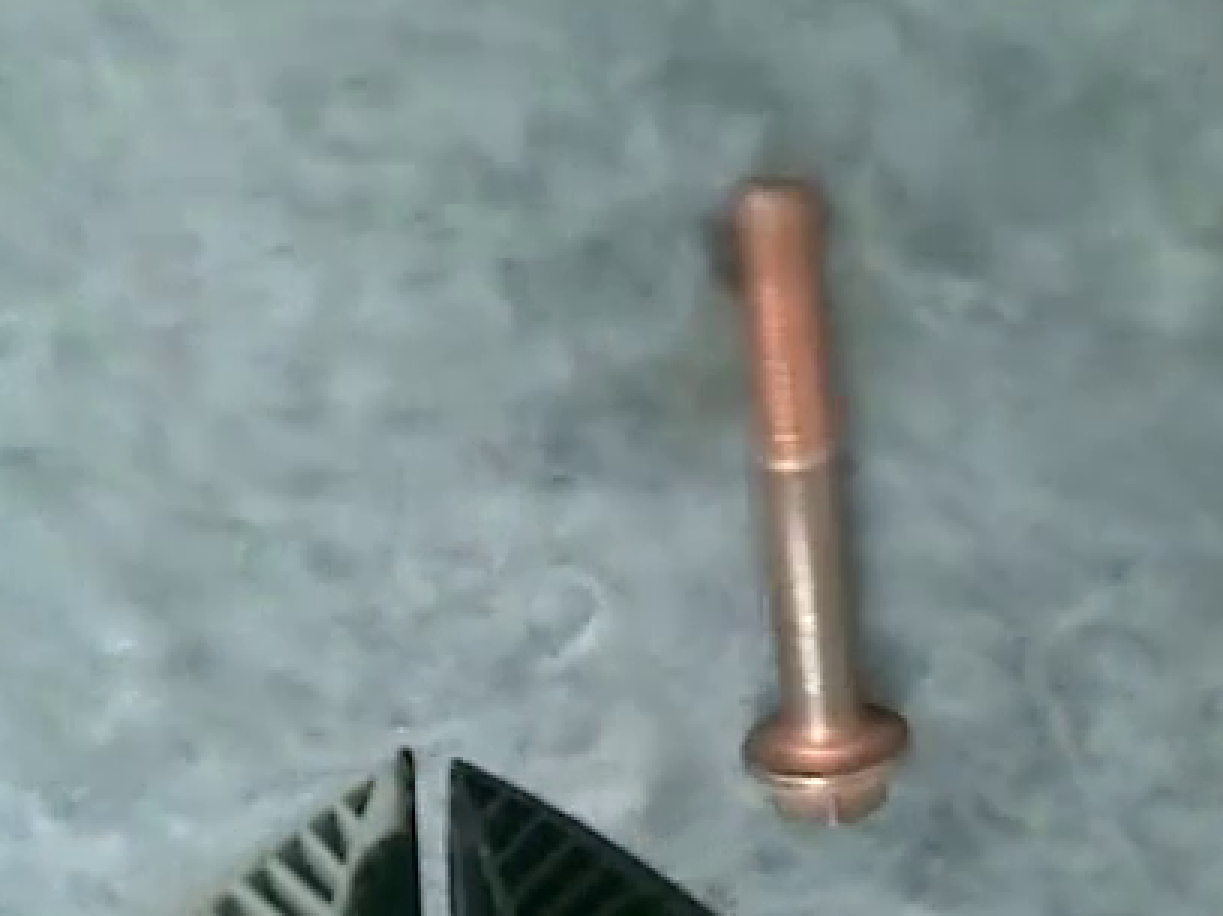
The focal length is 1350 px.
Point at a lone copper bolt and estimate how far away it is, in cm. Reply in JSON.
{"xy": [797, 503], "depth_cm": 15.0}
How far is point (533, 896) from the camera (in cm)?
11.5
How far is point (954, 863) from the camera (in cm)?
17.5
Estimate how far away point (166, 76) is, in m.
0.131
